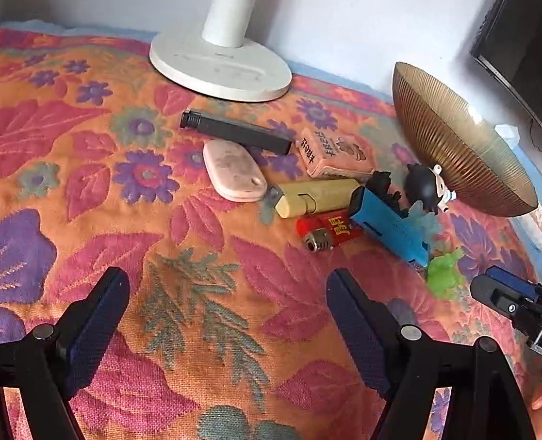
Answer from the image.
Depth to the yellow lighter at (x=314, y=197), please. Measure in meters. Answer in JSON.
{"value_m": 0.191}
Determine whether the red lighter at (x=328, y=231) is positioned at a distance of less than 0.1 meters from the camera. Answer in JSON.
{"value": false}
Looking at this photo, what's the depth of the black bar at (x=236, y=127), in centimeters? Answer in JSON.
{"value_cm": 20.6}
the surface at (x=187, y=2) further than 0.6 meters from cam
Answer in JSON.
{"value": false}
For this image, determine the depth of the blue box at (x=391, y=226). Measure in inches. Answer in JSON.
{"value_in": 7.6}
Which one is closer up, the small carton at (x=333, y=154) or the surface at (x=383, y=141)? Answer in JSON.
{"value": "small carton at (x=333, y=154)"}
